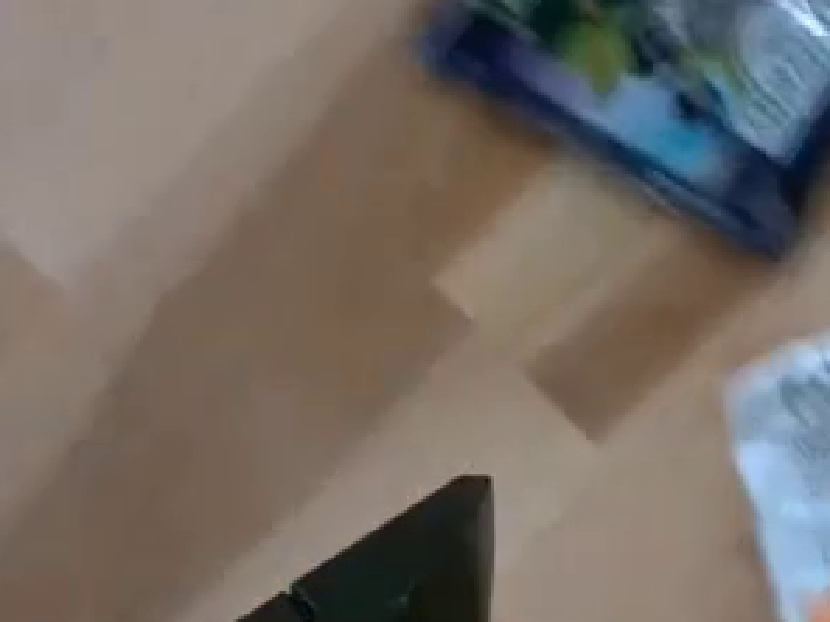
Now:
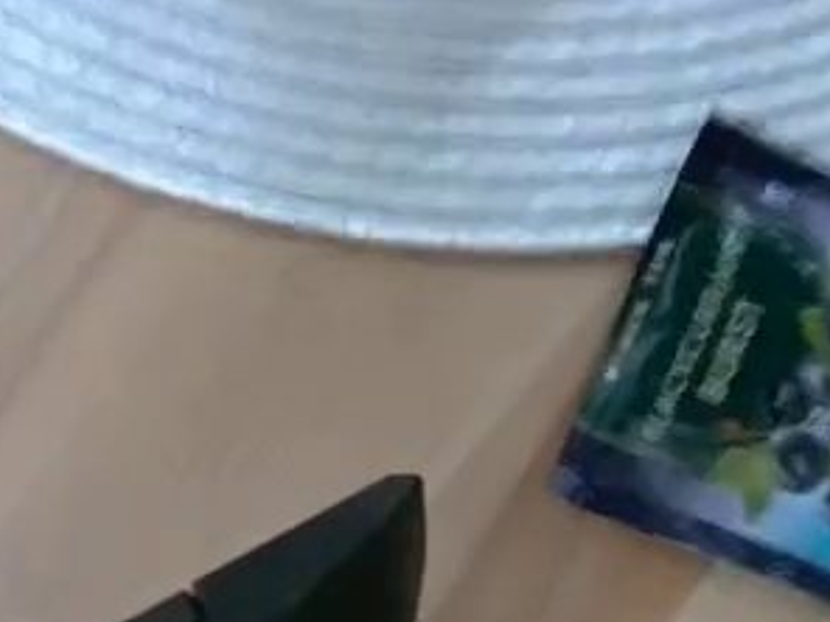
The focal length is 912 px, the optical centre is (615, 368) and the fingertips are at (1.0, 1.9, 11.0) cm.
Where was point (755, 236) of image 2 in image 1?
out of view
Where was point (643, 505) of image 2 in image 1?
[496, 75]
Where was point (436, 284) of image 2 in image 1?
out of view
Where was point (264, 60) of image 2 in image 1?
out of view
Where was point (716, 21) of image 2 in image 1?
out of view
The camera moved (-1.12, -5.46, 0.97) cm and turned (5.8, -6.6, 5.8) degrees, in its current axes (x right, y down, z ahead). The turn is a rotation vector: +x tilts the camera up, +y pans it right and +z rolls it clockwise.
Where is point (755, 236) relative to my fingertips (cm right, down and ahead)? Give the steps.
Same point in image 1: out of view, so can't triangulate
Depth by eye ≈ 14.3 cm
Right of the camera = (x - centre x) · depth / focal length = (755 - 615) · 14.3 / 912 = 2.2 cm
Down from the camera = (y - centre y) · depth / focal length = (236 - 368) · 14.3 / 912 = -2.1 cm
From the fingertips = (right, down, depth) - fingertips = (2.2, -2.1, 14.3) - (1.0, 1.9, 11.0) = (1.2, -4.0, 3.3) cm
If I closed now, would that point be between the fingertips? no
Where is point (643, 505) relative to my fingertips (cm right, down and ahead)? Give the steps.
Same point in image 1: (496, 75)
Lens distortion: small
With the camera's turn undone = (496, 75) rotated by (-5.8, 6.6, -5.8) degrees = (580, 184)
Parallax in y = 184 - 505 = -321 px
Pixels from centre = 184 - 368 = -184 px
Depth = (focal length · move down - pixels from centre · move ahead) / parallax = (912 · (-5.46) - (-184) · 0.97) / (-321) = (-4979.52 - (-178.48)) / (-321) = -4801.04 / (-321) = 15.0 cm
Right of the camera = (x - centre x) · depth / focal length = (643 - 615) · 15.0 / 912 = 0.5 cm
Down from the camera = (y - centre y) · depth / focal length = (505 - 368) · 15.0 / 912 = 2.3 cm
From the fingertips = (right, down, depth) - fingertips = (0.5, 2.3, 15.0) - (1.0, 1.9, 11.0) = (-0.5, 0.4, 4.0) cm
If I closed now, would that point be between the fingertips? no
